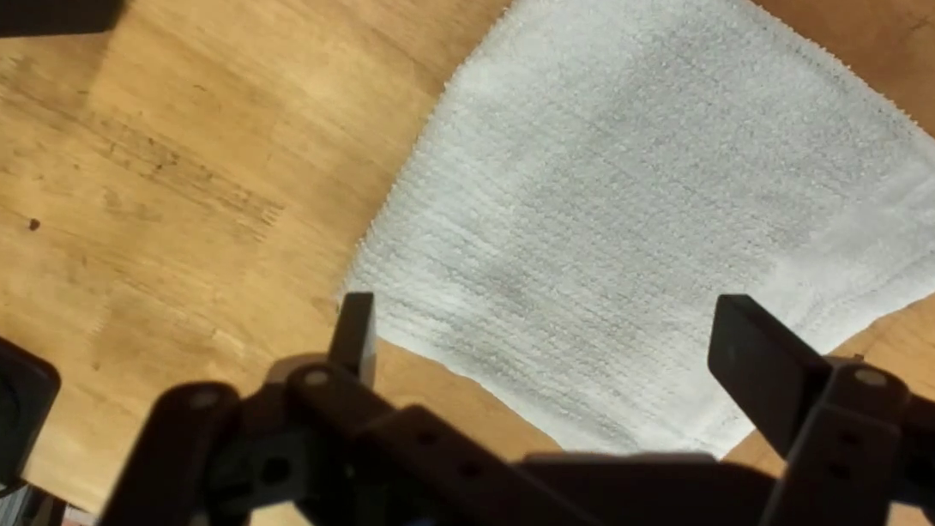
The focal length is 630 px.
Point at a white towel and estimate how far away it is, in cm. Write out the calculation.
Location: (662, 163)
Endpoints: (535, 424), (807, 40)
Apparent size = √((807 − 535)² + (424 − 40)²) = 471 px
True size ≈ 20.6 cm
Distance = focal length × true size / apparent size = 630 × 20.6 / 471 = 27.6 cm
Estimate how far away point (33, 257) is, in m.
0.313
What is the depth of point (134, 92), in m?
0.281
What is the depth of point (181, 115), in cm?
28.2
